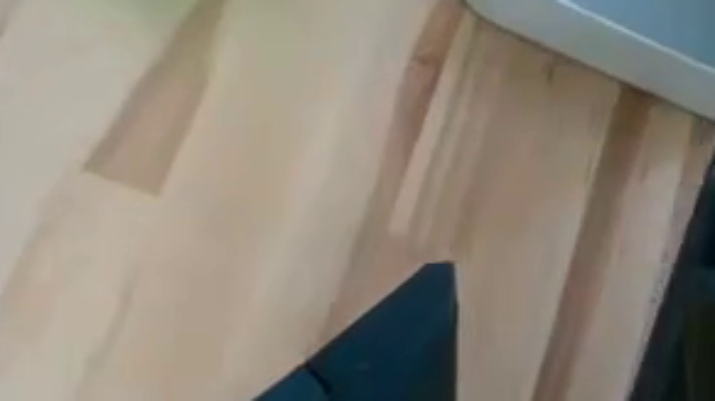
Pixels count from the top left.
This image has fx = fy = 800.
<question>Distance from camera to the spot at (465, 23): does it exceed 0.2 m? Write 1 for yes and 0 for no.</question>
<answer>1</answer>
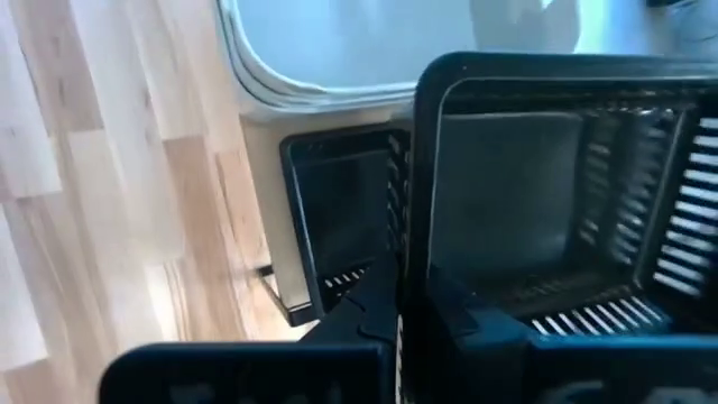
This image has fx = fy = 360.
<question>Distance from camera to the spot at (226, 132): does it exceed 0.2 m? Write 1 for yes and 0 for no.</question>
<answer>1</answer>
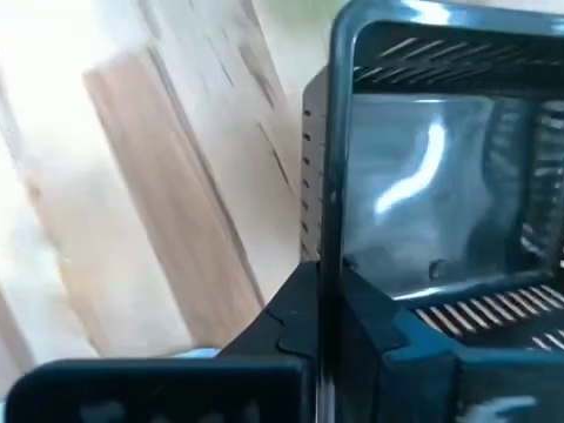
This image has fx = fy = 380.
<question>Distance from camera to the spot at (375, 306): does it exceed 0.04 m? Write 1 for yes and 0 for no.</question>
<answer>1</answer>
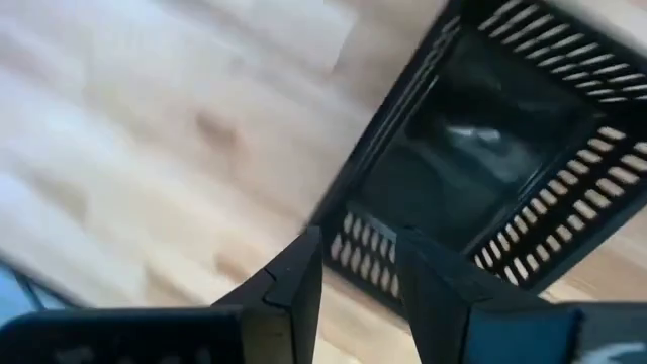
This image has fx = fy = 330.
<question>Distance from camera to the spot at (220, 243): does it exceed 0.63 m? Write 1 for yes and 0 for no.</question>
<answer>0</answer>
